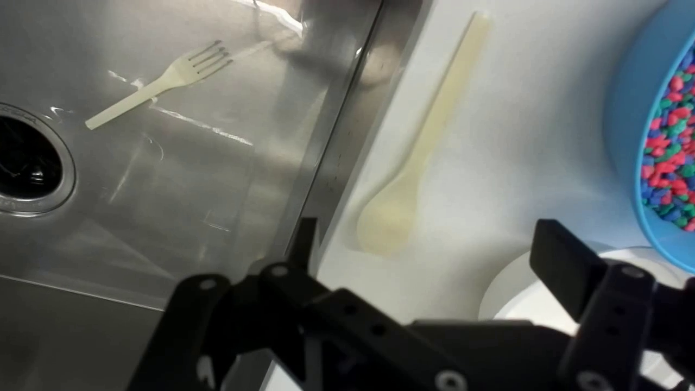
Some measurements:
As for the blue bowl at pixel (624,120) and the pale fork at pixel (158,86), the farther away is the pale fork.
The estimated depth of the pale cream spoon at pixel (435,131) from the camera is 22.7 cm.
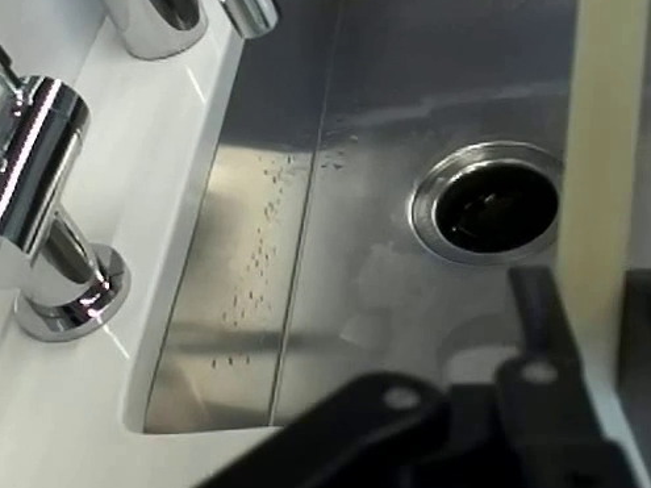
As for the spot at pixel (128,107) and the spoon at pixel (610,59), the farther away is the spot at pixel (128,107).
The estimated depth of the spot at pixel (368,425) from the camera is 11.4 cm.
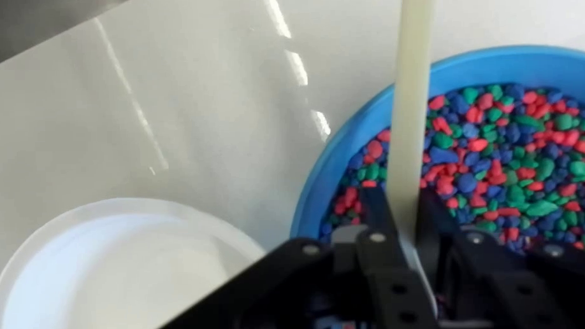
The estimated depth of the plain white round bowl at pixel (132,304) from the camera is 27.1 cm.
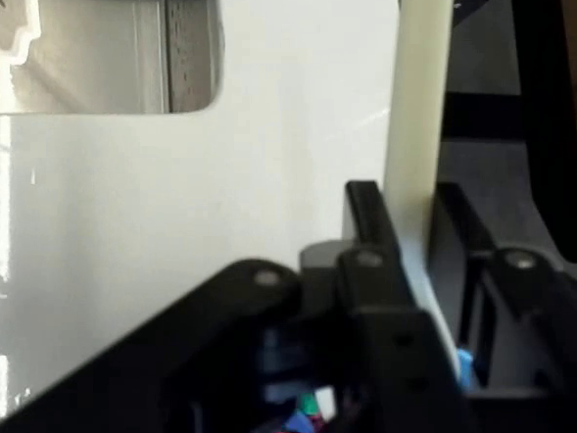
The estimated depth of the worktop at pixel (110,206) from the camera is 27.5 cm.
